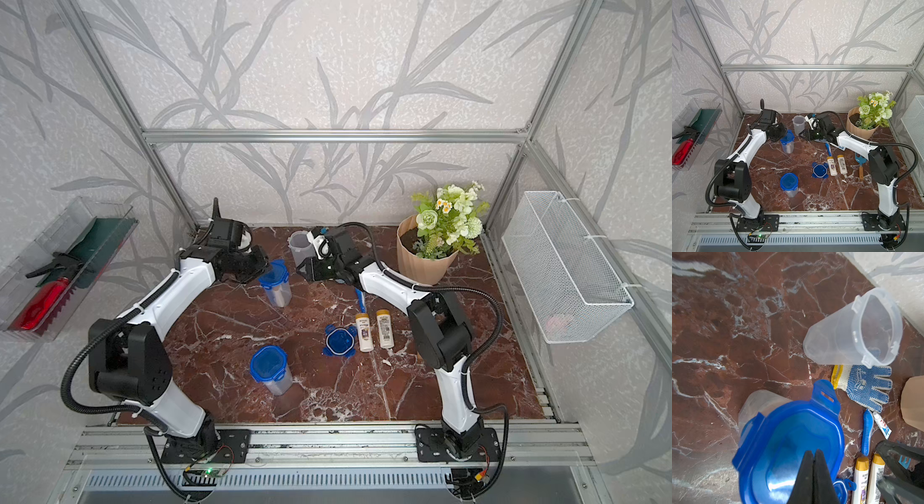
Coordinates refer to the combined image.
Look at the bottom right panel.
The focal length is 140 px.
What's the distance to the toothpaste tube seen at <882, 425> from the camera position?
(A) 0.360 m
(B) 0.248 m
A
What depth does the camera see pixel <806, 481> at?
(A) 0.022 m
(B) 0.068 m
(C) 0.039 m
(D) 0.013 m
B
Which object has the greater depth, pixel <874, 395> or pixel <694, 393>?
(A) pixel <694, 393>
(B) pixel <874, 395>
B
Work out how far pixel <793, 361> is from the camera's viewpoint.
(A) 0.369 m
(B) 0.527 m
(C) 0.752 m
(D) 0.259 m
D
